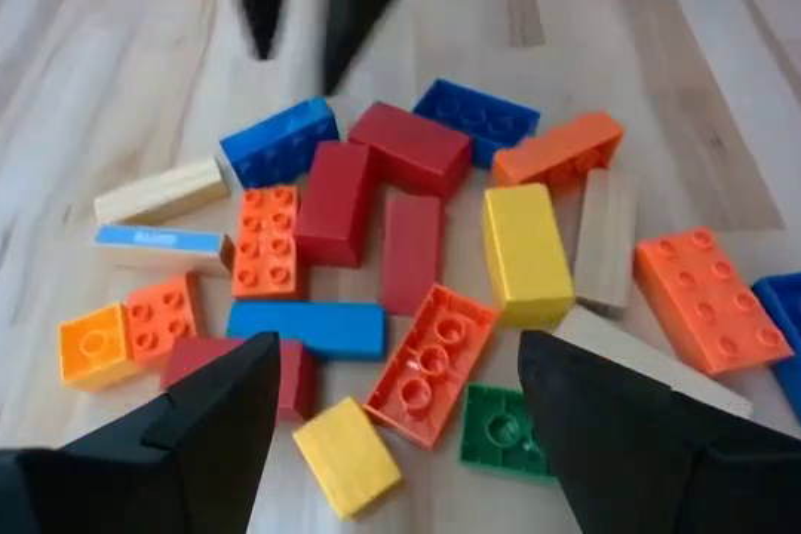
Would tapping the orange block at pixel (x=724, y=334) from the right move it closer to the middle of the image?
yes
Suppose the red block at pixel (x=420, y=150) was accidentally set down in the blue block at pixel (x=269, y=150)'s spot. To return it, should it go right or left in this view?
right
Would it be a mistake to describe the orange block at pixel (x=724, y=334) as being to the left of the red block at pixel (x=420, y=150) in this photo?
yes
